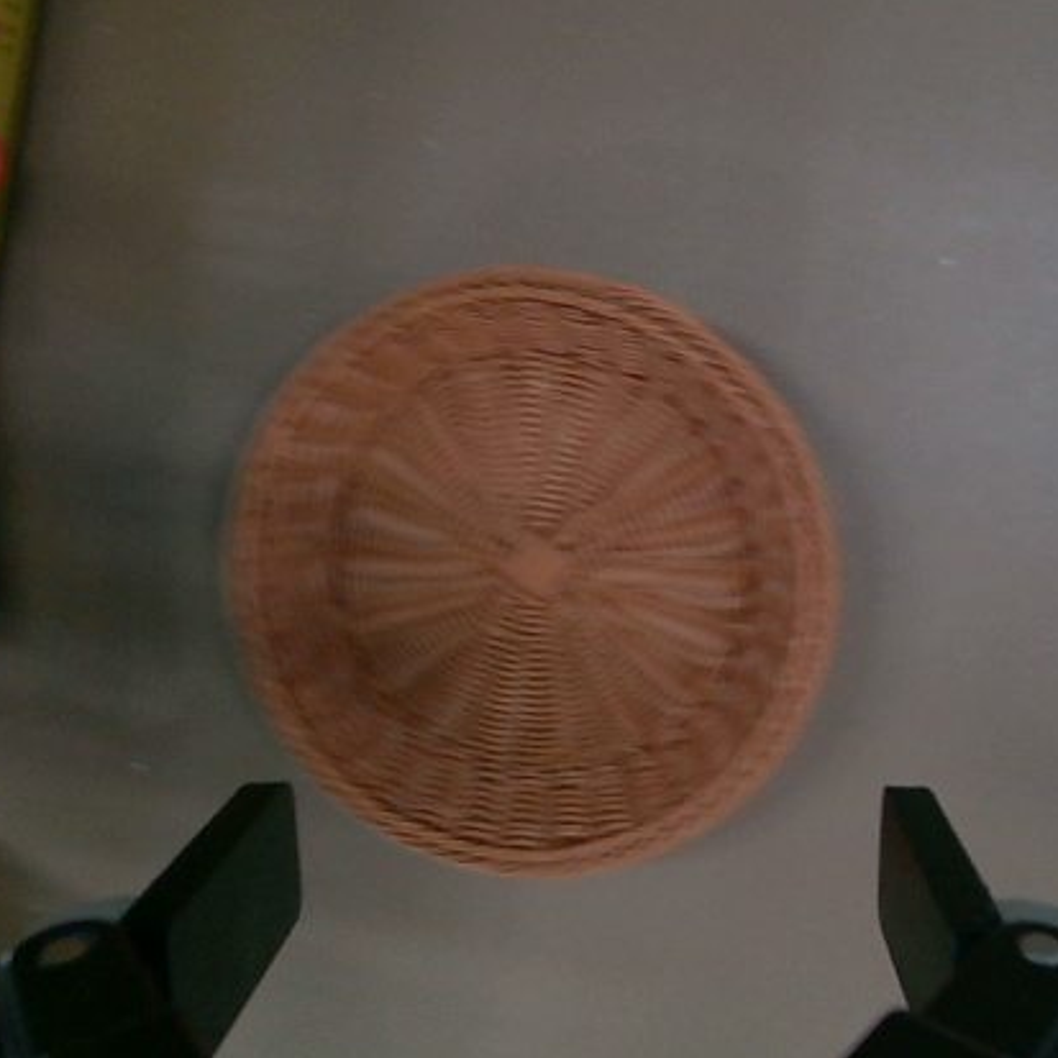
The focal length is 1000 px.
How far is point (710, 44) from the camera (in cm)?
49.2
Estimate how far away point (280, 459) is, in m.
0.48
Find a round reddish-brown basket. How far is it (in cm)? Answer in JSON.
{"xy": [536, 569], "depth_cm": 51.7}
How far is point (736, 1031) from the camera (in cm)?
54.6
